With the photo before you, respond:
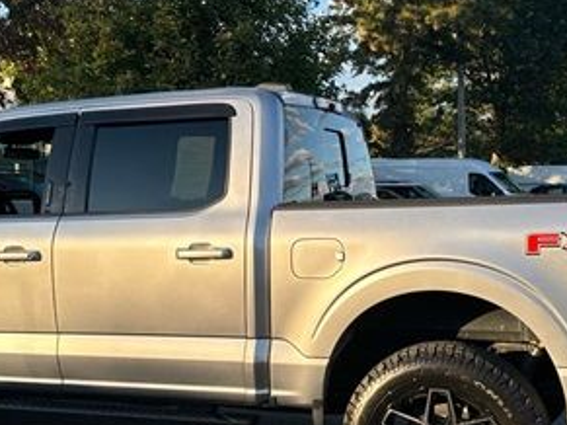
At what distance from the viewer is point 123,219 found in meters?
4.37

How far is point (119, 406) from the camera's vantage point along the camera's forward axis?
14.4 feet

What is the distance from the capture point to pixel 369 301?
391 cm

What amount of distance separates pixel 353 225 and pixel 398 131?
103 ft

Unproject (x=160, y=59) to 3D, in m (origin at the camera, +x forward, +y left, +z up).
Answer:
(14.99, 2.00, 2.47)

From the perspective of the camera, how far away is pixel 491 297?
3758 millimetres

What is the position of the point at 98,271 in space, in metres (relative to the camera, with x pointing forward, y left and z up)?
(4.34, 0.89, -0.29)

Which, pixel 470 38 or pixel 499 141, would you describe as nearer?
pixel 470 38

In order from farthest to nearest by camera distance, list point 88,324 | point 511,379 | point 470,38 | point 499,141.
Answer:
point 499,141, point 470,38, point 88,324, point 511,379

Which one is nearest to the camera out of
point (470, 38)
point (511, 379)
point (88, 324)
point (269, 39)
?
point (511, 379)

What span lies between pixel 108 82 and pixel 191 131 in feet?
35.7

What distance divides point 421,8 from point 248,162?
27.9 m

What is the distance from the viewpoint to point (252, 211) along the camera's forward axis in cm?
414

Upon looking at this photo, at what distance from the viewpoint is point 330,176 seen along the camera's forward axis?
16.1 ft

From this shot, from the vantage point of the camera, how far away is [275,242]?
160 inches

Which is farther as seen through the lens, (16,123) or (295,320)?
(16,123)

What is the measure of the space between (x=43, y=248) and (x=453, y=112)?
36.6 meters

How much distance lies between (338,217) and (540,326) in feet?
3.19

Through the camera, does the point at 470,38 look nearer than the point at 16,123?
No

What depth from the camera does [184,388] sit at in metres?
4.26

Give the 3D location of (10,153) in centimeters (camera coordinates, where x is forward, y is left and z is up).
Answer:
(481, 144, 31)

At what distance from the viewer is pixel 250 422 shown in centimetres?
417

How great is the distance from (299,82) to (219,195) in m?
11.1
